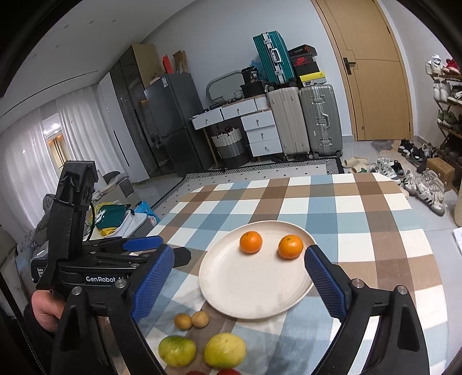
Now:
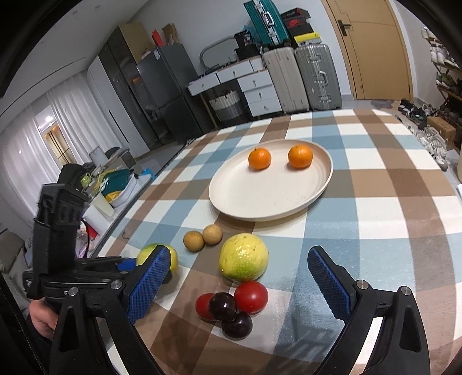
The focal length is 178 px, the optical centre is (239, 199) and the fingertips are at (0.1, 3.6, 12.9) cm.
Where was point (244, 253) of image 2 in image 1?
[225, 354]
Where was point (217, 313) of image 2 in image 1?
out of view
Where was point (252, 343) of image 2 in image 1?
out of view
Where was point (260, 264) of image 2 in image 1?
[237, 361]
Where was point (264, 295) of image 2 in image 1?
out of view
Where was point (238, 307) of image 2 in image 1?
out of view
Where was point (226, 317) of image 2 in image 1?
out of view
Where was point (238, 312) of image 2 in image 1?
out of view
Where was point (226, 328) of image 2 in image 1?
out of view
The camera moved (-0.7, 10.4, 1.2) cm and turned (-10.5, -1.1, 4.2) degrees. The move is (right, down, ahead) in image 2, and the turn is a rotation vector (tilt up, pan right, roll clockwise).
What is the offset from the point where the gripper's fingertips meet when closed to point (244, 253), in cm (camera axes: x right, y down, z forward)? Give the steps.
Match in image 1: (225, 354)
Lens distortion: too large to triangulate
Estimated depth ≈ 17.4 cm
Right of the camera ≈ 0.5 cm
Down from the camera ≈ 5.5 cm
From the fingertips = (right, down, depth) - fingertips = (0.5, 5.5, 17.4) - (0.1, 3.6, 12.9) = (0.4, 1.9, 4.5) cm
Is that point where the fingertips would close? no
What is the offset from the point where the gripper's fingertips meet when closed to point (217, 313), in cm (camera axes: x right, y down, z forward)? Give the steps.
Match in image 1: out of view, so can't triangulate
Estimated depth ≈ 14.2 cm
Right of the camera ≈ -2.1 cm
Down from the camera ≈ 10.8 cm
From the fingertips = (right, down, depth) - fingertips = (-2.1, 10.8, 14.2) - (0.1, 3.6, 12.9) = (-2.2, 7.2, 1.3) cm
Is that point where the fingertips would close? no
